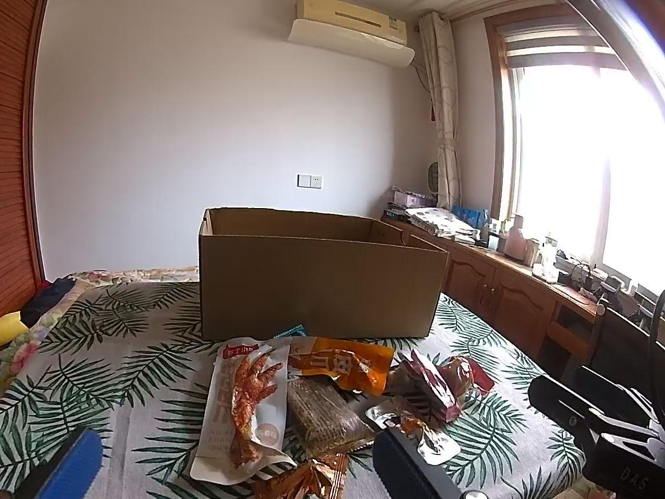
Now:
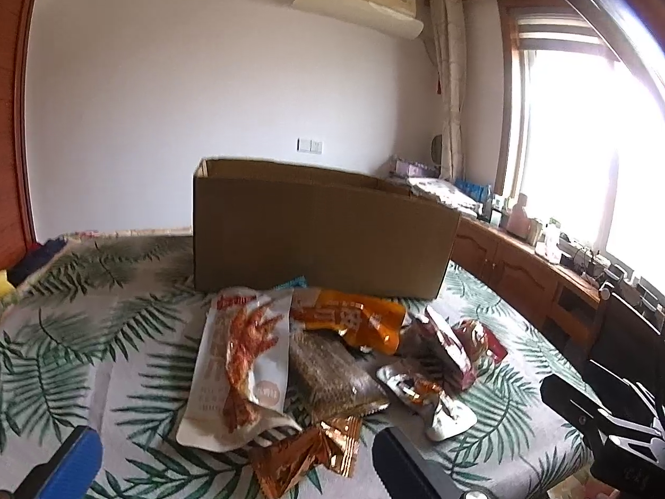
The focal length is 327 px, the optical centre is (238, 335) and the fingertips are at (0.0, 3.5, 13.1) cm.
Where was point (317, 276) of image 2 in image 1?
[315, 322]
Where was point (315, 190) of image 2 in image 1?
[312, 244]
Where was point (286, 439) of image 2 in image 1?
[284, 473]
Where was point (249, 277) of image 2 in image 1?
[251, 327]
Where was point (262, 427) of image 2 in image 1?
[263, 463]
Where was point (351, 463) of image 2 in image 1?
[338, 492]
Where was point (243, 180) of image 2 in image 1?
[246, 238]
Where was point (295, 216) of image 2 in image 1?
[292, 270]
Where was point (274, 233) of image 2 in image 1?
[273, 286]
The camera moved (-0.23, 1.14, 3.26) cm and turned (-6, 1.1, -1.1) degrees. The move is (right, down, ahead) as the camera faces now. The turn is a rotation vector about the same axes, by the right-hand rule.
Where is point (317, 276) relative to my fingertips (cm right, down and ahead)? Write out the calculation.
Same point in image 1: (315, 322)
Lens distortion: too large to triangulate
Depth by eye ≈ 33.3 cm
Right of the camera ≈ 8.3 cm
Down from the camera ≈ -6.3 cm
From the fingertips = (right, down, depth) - fingertips = (8.3, -6.3, 33.3) - (0.0, 3.5, 13.1) = (8.3, -9.8, 20.2) cm
Between the fingers? no
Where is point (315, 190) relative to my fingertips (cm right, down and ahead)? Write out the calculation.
Same point in image 1: (312, 244)
Lens distortion: too large to triangulate
Depth by eye ≈ 27.6 cm
Right of the camera ≈ 7.1 cm
Down from the camera ≈ -13.5 cm
From the fingertips = (right, down, depth) - fingertips = (7.1, -13.5, 27.6) - (0.0, 3.5, 13.1) = (7.1, -17.0, 14.5) cm
Between the fingers? no
